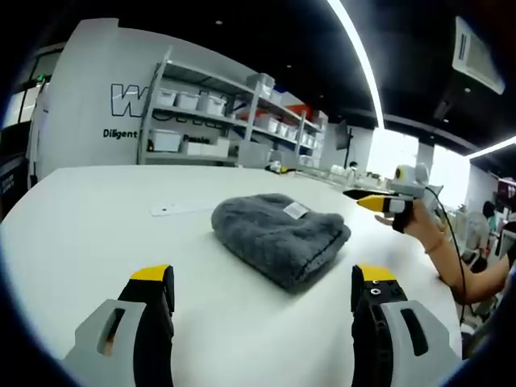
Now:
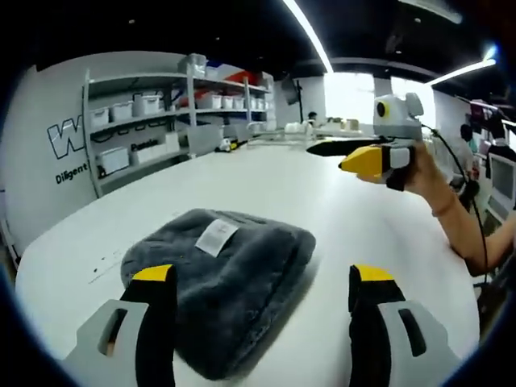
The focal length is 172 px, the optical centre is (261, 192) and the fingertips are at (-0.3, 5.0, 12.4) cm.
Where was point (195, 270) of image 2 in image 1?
[282, 221]
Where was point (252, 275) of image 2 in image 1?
[320, 231]
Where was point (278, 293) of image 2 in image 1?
[331, 247]
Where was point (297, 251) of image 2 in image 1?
[341, 233]
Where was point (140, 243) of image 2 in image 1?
[239, 198]
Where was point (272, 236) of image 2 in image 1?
[332, 216]
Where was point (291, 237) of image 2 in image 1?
[342, 220]
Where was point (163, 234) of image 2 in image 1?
[256, 198]
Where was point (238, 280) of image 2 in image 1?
[312, 229]
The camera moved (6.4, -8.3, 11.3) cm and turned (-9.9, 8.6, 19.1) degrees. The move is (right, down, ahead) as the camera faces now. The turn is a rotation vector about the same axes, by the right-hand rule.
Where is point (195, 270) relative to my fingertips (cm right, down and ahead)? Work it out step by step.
Same point in image 1: (282, 221)
Lens distortion: too large to triangulate
Depth by eye ≈ 14.5 cm
Right of the camera ≈ -6.4 cm
Down from the camera ≈ 7.5 cm
From the fingertips = (right, down, depth) − fingertips = (-6.4, 7.5, 14.5) − (-0.3, 5.0, 12.4) = (-6.1, 2.5, 2.1) cm
Between the fingers? no
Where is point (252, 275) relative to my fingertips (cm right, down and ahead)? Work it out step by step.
Same point in image 1: (320, 231)
Lens distortion: small
Corrected for the turn = (320, 231) rotated by (9.9, -8.6, -19.1) degrees = (296, 184)
Shift in y = 184 − 275 = -91 px
Pixels from centre = 184 − 192 = -8 px
Depth = (focal length × move down − pixels from centre × move ahead) ÷ shift = (172 × (-8.3) − (-8) × 11.3) ÷ (-91) = (-1427.6 − (-90.4)) ÷ (-91) = -1337.2 ÷ (-91) = 14.7 cm
Right of the camera ≈ -0.8 cm
Down from the camera ≈ 7.7 cm
From the fingertips = (right, down, depth) − fingertips = (-0.8, 7.7, 14.7) − (-0.3, 5.0, 12.4) = (-0.5, 2.7, 2.3) cm
Between the fingers? no
